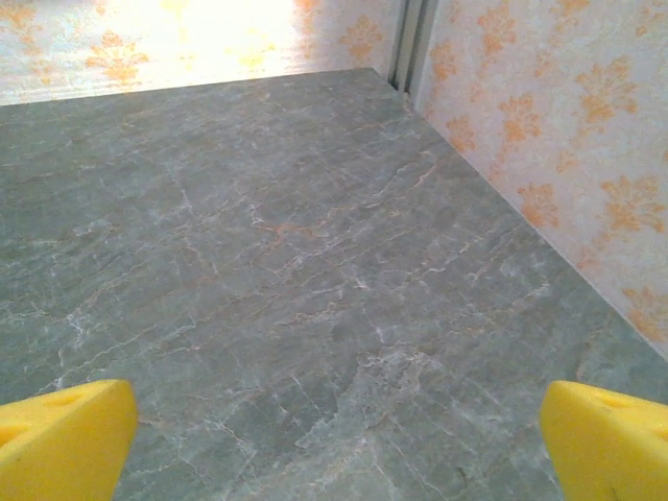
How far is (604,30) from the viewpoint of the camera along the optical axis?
314 millimetres

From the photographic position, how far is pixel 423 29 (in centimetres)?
50.2

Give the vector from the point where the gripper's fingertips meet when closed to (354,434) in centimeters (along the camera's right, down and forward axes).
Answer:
(0.8, 6.8, 13.0)

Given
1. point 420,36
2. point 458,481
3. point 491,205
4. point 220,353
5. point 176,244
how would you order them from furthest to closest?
point 420,36 > point 491,205 > point 176,244 > point 220,353 > point 458,481

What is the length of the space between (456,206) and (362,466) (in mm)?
232

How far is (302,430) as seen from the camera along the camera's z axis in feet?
0.729

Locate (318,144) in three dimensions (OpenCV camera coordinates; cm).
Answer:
(-2.0, -10.3, 41.2)

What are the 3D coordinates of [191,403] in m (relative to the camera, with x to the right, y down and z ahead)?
(-0.082, 0.088, 0.227)

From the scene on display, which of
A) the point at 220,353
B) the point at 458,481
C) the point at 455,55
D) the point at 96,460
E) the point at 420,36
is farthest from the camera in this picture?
the point at 420,36

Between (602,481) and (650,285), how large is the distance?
320mm

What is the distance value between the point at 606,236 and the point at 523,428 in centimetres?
20.7

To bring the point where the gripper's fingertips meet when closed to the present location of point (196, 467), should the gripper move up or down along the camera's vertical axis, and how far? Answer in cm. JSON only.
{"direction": "down", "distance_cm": 7.7}

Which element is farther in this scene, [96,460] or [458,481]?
[458,481]

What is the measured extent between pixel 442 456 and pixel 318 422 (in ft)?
0.226

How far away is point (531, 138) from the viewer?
404 millimetres

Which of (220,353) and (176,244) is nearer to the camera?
(220,353)

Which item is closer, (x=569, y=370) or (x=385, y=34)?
(x=569, y=370)

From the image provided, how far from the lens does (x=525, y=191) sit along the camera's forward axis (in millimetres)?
426

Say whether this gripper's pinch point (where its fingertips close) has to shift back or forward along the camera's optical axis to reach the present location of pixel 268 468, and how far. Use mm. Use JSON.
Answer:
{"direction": "forward", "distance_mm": 115}

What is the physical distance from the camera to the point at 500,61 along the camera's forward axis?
1.365ft

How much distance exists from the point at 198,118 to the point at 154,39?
3.85 inches

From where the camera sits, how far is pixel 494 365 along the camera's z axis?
10.17 inches

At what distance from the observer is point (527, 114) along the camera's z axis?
40.1 centimetres

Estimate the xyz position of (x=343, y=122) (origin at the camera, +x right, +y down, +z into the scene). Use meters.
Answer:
(0.006, -0.136, 0.444)

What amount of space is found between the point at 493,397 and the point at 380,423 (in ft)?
0.235

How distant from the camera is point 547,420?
9.2 centimetres

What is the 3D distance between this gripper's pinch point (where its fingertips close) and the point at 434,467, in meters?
0.155
